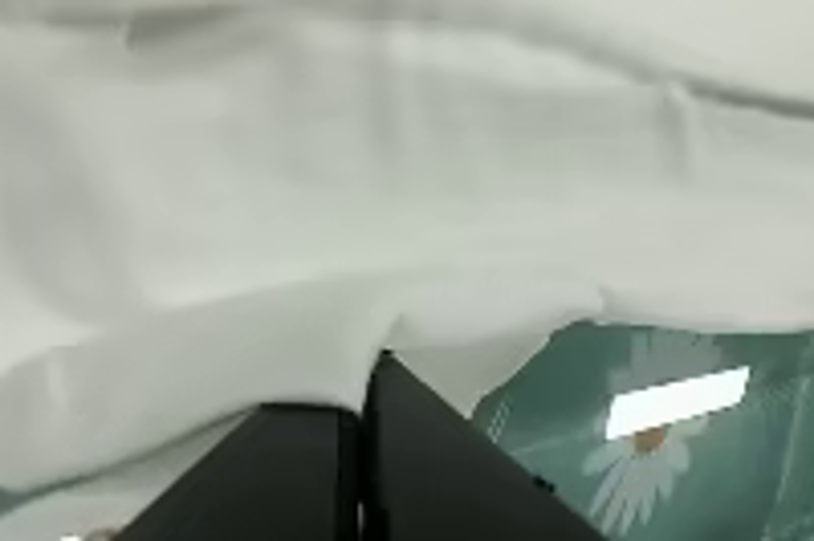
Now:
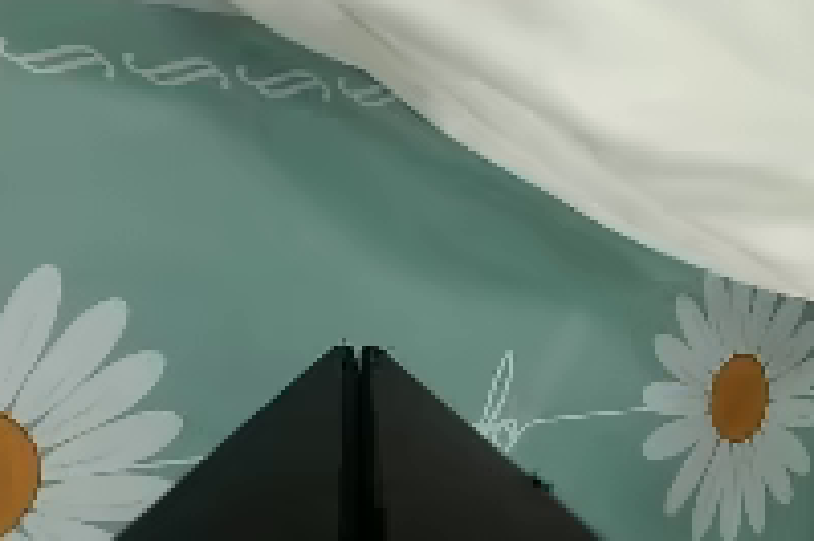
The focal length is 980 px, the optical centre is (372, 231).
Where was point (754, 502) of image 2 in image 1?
[655, 488]
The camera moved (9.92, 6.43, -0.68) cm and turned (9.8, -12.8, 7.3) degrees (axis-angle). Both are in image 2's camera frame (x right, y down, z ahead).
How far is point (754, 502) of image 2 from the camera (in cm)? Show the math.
Same point in image 1: (655, 488)
Lens distortion: small
Corrected for the turn = (655, 488) rotated by (-9.8, 12.8, -7.3) degrees = (990, 655)
Shift in x = 990 - 754 = 236 px
Pixels from centre = 990 - 372 = 618 px
Depth = (focal length × move right - pixels from centre × move ahead) / shift = (980 × 9.92 - 618 × (-0.68)) / 236 = (9721.6 - (-420.24)) / 236 = 10141.84 / 236 = 43.0 cm
